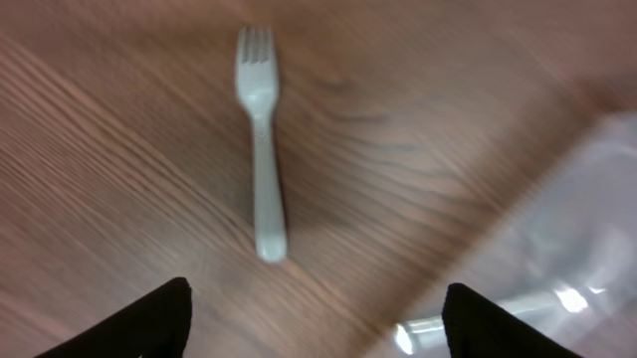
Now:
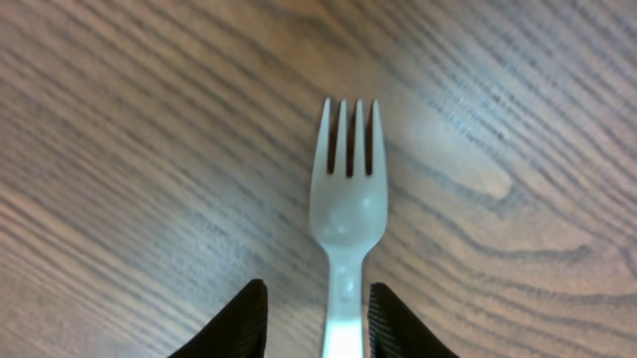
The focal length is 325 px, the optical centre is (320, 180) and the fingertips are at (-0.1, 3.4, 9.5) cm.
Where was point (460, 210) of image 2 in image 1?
[318, 92]
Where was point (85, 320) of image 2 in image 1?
[91, 168]
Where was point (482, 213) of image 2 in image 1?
[329, 94]
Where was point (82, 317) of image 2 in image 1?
[90, 166]
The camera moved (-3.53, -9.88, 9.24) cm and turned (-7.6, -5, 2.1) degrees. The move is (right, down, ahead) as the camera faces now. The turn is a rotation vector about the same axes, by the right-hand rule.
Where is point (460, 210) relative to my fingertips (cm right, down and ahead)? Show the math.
Same point in image 1: (318, 92)
Lens distortion: small
With the camera's turn undone = (318, 92) rotated by (7.6, 5, -2.1) degrees = (343, 43)
Shift in y = 43 − 210 = -167 px
Pixels from centre = 43 − 180 = -137 px
Depth = (focal length × move down − pixels from centre × move ahead) ÷ shift = (325 × (-9.88) − (-137) × 9.24) ÷ (-167) = (-3211 − (-1265.88)) ÷ (-167) = -1945.12 ÷ (-167) = 11.6 cm
Right of the camera = (x − centre x) × depth ÷ focal length = (460 − 320) × 11.6 ÷ 325 = 5.0 cm
Down from the camera = (y − centre y) × depth ÷ focal length = (210 − 180) × 11.6 ÷ 325 = 1.1 cm
From the fingertips = (right, down, depth) − fingertips = (5.0, 1.1, 11.6) − (-0.1, 3.4, 9.5) = (5.1, -2.3, 2.1) cm
Would the fingertips close on that exact spot? no
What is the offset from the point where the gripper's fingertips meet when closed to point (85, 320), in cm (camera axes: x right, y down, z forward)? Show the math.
Same point in image 1: (91, 168)
Lens distortion: small
With the camera's turn undone = (91, 168) rotated by (7.6, 5, -2.1) degrees = (128, 134)
Shift in y = 134 − 320 = -186 px
Pixels from centre = 134 − 180 = -46 px
Depth = (focal length × move down − pixels from centre × move ahead) ÷ shift = (325 × (-9.88) − (-46) × 9.24) ÷ (-186) = (-3211 − (-425.04)) ÷ (-186) = -2785.96 ÷ (-186) = 15.0 cm
Right of the camera ≈ -11.1 cm
Down from the camera ≈ 6.6 cm
From the fingertips = (right, down, depth) − fingertips = (-11.1, 6.6, 15.0) − (-0.1, 3.4, 9.5) = (-11.0, 3.2, 5.5) cm
Would the fingertips close on that exact spot? no
